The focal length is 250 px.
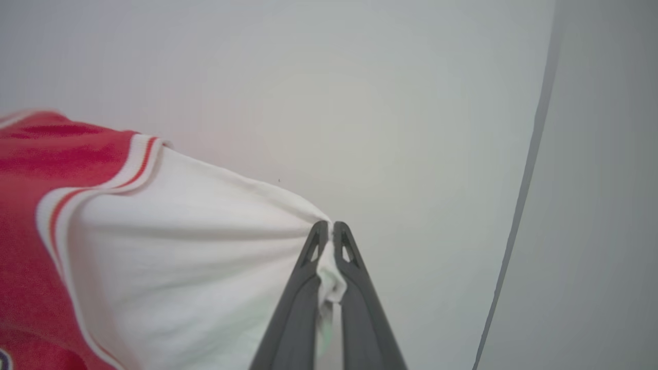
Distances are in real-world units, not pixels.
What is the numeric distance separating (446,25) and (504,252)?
300mm

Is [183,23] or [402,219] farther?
[402,219]

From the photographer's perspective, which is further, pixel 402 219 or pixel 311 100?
pixel 402 219

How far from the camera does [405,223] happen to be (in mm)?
328

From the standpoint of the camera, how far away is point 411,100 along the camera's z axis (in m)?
0.285

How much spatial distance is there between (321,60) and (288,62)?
3.4cm

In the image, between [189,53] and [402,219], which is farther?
[402,219]

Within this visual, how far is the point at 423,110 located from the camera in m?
0.290

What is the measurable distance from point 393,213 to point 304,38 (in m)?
0.227

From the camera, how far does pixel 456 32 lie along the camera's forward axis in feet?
0.897

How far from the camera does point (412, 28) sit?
269 millimetres

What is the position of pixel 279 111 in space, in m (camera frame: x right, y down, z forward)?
(-0.051, -0.078, 0.273)

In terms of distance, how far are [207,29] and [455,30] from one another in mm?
264

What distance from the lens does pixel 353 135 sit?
0.290 m

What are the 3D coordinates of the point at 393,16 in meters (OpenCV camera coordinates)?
(0.071, -0.179, 0.266)

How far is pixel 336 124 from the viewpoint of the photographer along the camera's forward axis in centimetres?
28.4

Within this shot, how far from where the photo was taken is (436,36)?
10.71 inches

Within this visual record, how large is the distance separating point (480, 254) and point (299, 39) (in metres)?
0.355

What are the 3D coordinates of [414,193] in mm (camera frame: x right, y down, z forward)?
(111, 13, 319)

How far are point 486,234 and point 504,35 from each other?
9.74 inches

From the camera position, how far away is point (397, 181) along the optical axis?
312 millimetres
